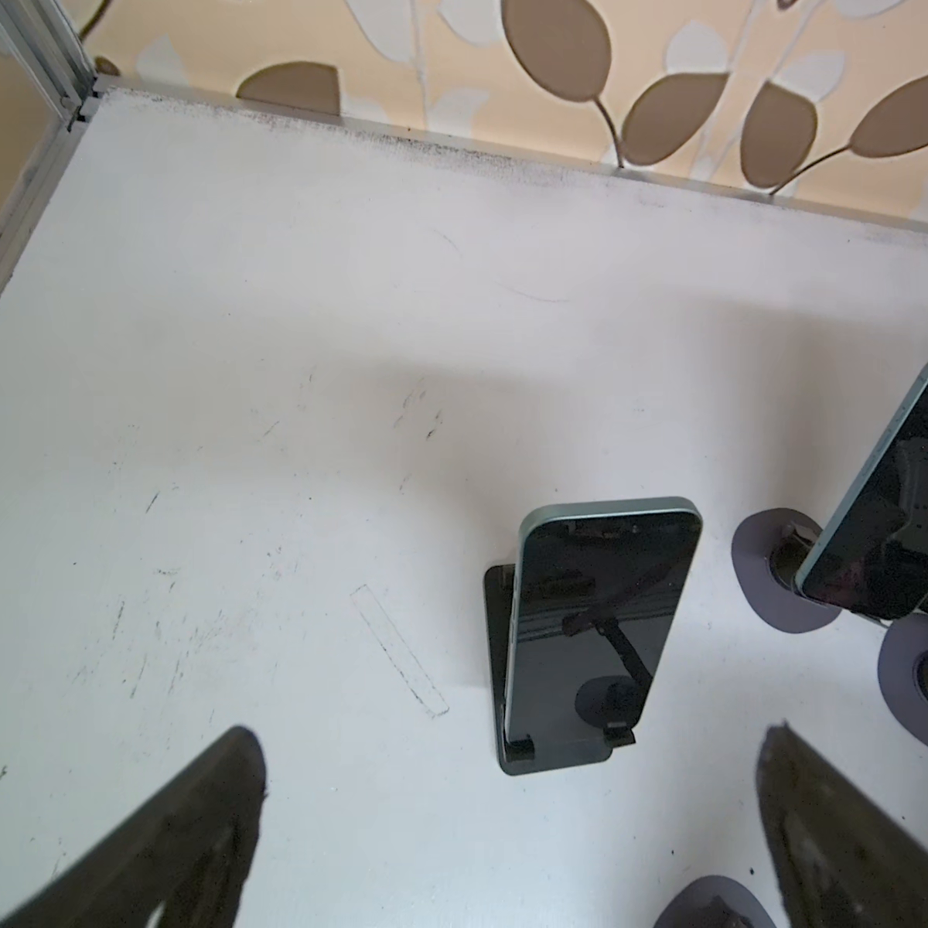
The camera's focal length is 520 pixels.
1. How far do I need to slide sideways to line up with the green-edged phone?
Right: 0.039m.
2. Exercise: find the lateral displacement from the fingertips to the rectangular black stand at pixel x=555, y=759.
Right: 0.025m.
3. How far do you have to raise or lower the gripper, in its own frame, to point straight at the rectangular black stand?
Down: 0.195m.
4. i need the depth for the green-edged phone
0.231m.
